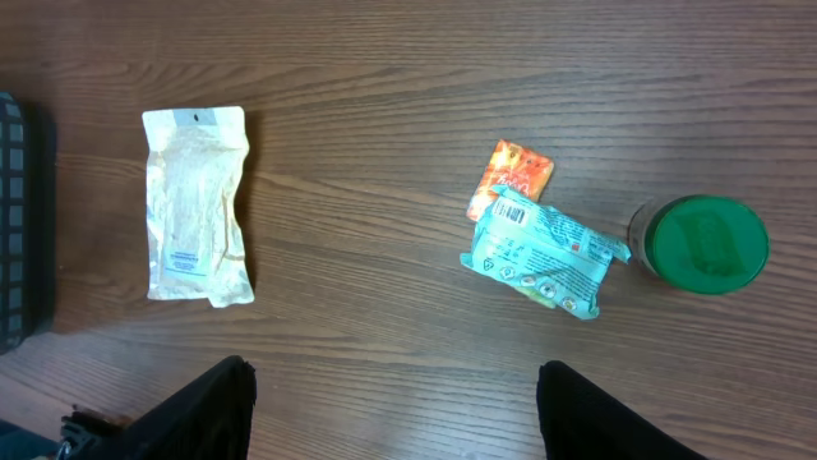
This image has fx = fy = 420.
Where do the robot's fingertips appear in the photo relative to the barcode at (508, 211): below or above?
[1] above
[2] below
[2] below
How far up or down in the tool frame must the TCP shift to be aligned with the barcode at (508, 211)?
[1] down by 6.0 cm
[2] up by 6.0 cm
[1] down by 6.0 cm
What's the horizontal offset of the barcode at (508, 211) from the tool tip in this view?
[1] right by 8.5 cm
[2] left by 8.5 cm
[1] right by 8.5 cm
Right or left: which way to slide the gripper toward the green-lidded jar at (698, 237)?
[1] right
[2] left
[1] right
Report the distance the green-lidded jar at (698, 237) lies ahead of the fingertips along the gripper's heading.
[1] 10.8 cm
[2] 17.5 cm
[2] 17.5 cm
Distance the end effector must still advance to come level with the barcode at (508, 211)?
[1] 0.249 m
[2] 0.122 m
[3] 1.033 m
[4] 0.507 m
[1] 0.249 m
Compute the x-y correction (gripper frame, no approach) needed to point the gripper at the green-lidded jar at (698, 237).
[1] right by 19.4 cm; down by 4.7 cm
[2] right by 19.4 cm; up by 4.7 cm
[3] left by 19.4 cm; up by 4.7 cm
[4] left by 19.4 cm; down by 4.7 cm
[1] right by 19.4 cm; down by 4.7 cm
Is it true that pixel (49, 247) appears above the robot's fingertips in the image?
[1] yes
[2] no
[1] yes
